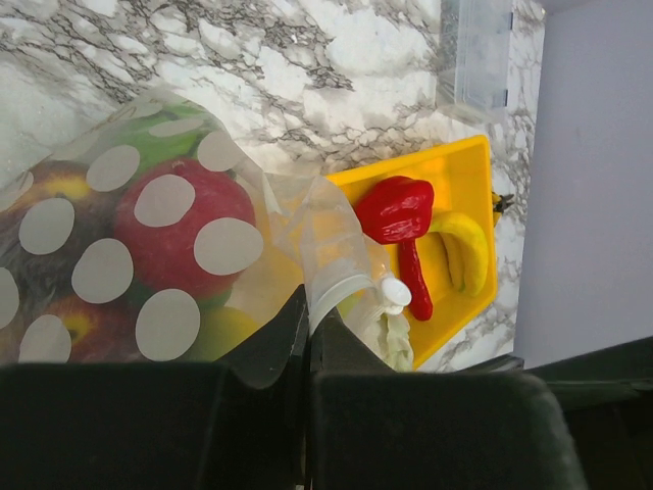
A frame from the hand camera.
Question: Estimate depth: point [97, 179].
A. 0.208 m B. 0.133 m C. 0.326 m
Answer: A.

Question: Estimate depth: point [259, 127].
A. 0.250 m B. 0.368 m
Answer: B.

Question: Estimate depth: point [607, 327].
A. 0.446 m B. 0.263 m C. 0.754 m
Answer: C.

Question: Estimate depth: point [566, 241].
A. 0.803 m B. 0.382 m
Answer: A.

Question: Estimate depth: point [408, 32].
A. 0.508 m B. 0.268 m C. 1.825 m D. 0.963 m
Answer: A.

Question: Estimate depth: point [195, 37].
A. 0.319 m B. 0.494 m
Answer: A.

